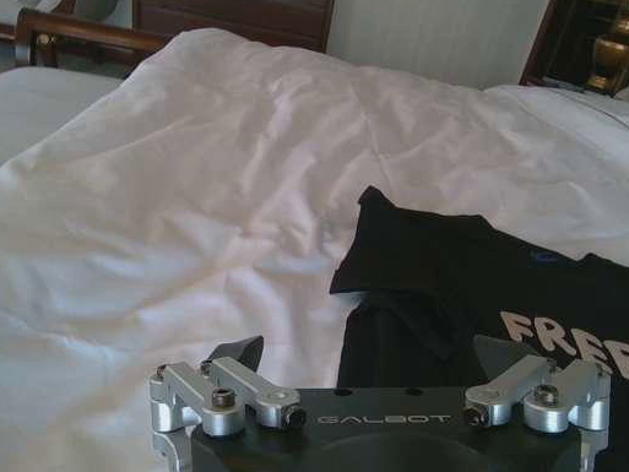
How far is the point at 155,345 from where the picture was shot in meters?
0.382

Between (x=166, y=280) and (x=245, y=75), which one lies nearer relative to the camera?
(x=166, y=280)

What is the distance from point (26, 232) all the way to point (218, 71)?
0.847 m

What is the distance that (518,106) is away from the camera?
4.804 ft

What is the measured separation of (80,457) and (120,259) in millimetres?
190

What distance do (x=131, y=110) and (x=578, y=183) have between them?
2.658ft

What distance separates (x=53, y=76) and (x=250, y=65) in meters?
0.624

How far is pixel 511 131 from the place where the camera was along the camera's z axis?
3.756ft

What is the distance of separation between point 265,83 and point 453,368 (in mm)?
914

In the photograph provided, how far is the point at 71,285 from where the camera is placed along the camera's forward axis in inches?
15.52

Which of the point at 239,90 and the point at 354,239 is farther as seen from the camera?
the point at 239,90

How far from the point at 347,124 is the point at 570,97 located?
889 millimetres

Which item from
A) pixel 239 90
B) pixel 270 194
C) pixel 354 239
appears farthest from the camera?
pixel 239 90

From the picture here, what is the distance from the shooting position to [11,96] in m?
1.247

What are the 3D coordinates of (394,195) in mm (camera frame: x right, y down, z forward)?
(113, -57, 681)

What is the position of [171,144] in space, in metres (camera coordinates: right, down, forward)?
(-0.199, -0.128, 0.683)

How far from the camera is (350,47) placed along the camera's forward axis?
3.404 metres

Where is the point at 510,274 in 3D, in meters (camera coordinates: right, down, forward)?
(0.229, 0.044, 0.550)

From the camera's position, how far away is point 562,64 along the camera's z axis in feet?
10.897

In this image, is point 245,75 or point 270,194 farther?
point 245,75

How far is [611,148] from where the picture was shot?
1.155 m

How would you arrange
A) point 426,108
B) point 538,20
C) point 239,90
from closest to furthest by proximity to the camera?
1. point 239,90
2. point 426,108
3. point 538,20

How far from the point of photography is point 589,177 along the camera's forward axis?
951 millimetres
